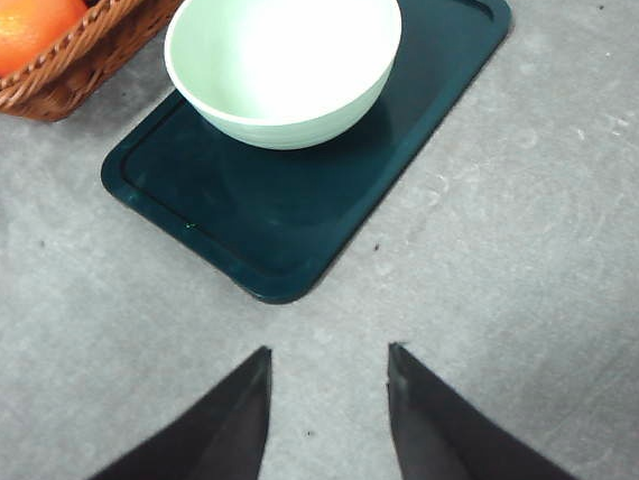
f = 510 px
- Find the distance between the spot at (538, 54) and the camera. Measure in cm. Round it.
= 34
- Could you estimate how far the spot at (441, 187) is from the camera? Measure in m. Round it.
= 0.30
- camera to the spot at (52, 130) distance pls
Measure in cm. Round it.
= 36
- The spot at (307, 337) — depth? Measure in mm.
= 275
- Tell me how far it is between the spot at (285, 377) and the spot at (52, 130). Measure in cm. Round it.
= 24
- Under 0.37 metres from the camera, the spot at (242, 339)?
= yep
